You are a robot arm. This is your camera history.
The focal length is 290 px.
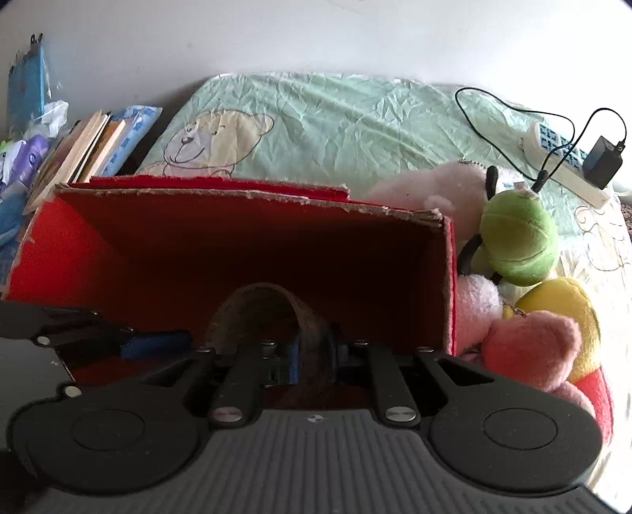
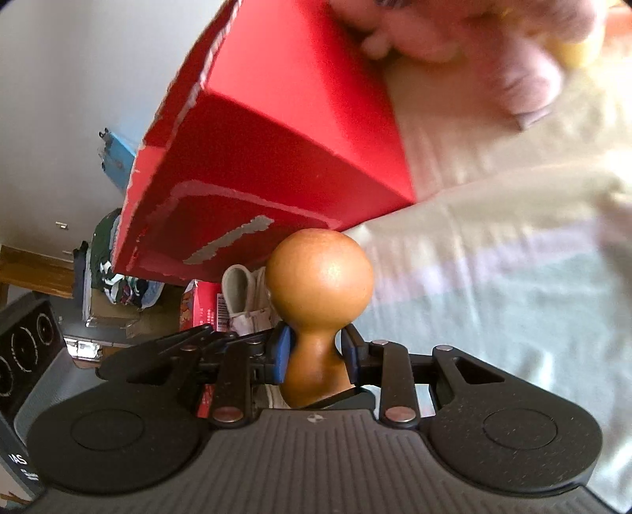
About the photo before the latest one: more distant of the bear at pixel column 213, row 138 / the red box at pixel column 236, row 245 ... bear
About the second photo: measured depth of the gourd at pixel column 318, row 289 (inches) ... 4.3
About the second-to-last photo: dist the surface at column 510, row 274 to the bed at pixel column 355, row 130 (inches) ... 9.9
